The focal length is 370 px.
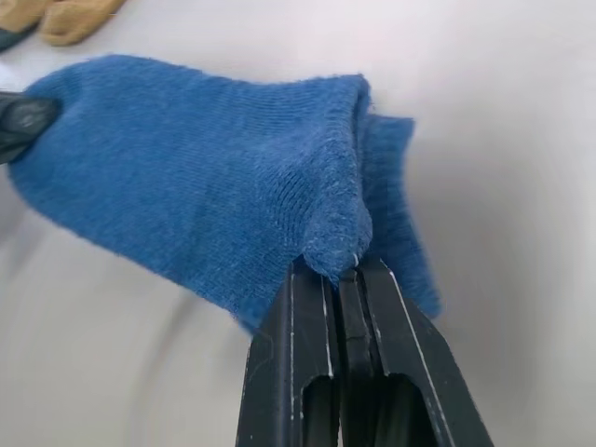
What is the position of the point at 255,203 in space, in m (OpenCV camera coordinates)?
(-0.012, -0.006, 0.113)

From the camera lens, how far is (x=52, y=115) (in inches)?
6.13

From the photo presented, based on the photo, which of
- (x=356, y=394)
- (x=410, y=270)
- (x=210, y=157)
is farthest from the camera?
(x=210, y=157)

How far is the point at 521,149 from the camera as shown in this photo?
11.7cm

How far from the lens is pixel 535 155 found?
4.53 inches

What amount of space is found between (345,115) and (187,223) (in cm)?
6.1

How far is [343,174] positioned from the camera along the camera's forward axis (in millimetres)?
91

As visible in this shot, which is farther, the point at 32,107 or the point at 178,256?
the point at 32,107

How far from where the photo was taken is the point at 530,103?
123mm

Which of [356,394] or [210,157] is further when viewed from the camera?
[210,157]

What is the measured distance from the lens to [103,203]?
13.7 cm

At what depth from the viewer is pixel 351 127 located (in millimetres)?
109

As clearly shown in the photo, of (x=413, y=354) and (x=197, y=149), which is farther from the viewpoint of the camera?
(x=197, y=149)

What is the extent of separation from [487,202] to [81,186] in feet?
0.48

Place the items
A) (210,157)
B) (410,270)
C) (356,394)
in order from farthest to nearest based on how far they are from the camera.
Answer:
(210,157)
(410,270)
(356,394)

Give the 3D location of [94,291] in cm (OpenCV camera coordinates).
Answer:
(-8.7, 3.0, 15.9)

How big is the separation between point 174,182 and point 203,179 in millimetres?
12

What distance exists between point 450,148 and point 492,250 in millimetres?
39

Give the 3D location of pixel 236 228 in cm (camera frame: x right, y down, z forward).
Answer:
(-1.8, 0.2, 11.5)

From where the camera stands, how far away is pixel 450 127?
0.13 m

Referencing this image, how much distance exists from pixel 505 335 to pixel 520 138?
64mm

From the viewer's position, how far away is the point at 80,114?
15.0 cm
